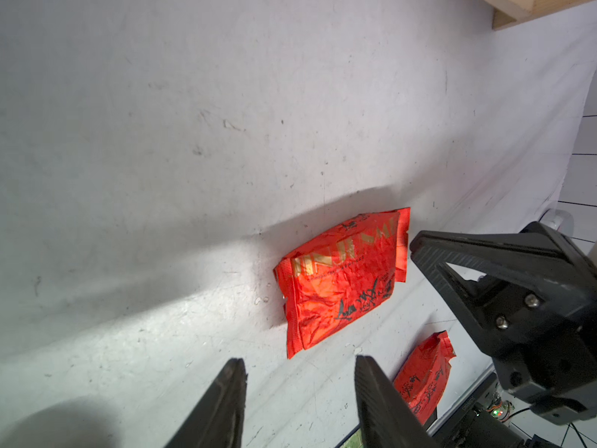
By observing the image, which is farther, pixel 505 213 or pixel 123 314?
pixel 505 213

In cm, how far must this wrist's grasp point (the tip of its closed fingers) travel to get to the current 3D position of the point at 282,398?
8.7

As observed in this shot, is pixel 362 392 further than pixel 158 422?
No

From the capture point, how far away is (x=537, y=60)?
0.26 meters

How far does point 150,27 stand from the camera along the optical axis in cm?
8.3

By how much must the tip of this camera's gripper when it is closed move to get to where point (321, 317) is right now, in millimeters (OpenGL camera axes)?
(14, 5, -36)

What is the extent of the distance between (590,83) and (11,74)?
627mm

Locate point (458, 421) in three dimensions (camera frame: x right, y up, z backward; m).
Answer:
(0.233, -0.272, -0.371)

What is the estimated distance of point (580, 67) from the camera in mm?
341

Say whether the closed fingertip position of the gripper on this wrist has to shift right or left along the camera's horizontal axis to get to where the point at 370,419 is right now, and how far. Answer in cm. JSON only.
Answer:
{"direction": "right", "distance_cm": 2.3}

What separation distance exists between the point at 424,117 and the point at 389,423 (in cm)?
17.1

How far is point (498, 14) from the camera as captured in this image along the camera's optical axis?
192 millimetres

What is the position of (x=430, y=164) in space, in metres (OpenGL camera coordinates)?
(0.099, 0.042, -0.191)

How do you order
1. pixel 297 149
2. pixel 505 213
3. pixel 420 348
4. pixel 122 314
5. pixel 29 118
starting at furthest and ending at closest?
pixel 505 213 → pixel 420 348 → pixel 297 149 → pixel 122 314 → pixel 29 118

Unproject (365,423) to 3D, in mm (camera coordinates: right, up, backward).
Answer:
(22, -60, -82)

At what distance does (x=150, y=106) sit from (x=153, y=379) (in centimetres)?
10.8

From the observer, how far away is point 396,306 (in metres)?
0.21

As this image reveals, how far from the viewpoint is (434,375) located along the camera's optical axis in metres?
0.23

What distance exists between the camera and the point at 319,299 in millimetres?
129

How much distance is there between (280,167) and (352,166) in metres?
0.05

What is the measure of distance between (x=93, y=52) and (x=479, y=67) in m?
0.24

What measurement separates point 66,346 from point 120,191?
5.7cm

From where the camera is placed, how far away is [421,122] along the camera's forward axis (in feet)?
0.57

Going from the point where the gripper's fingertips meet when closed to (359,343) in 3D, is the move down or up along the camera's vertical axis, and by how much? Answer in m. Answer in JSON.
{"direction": "down", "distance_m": 0.036}

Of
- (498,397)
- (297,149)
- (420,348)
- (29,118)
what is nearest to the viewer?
(29,118)

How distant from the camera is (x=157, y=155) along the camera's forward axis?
92mm

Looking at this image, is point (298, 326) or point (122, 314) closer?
point (122, 314)
